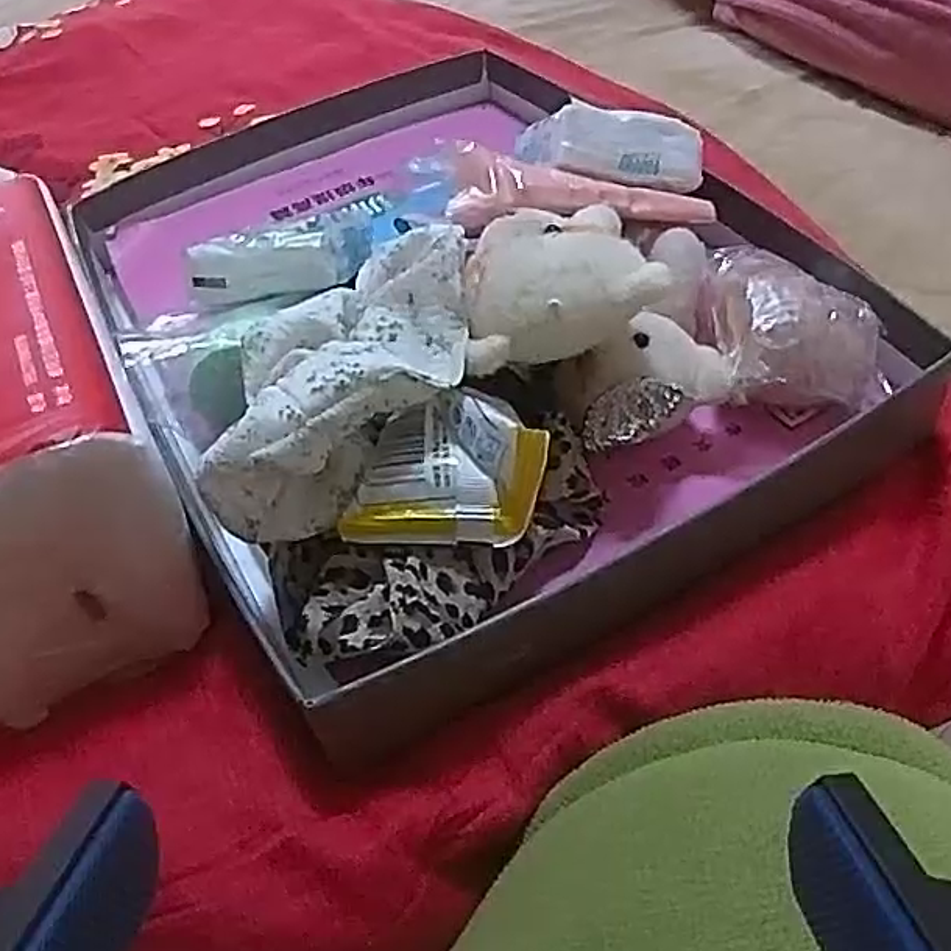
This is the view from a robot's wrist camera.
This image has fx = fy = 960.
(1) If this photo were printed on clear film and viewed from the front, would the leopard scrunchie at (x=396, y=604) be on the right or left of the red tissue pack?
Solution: Right
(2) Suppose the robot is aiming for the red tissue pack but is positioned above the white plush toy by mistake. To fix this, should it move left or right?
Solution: Left
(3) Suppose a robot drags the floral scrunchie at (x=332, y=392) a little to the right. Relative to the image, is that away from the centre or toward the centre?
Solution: Toward the centre
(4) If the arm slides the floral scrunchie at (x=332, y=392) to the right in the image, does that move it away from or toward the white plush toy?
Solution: Toward
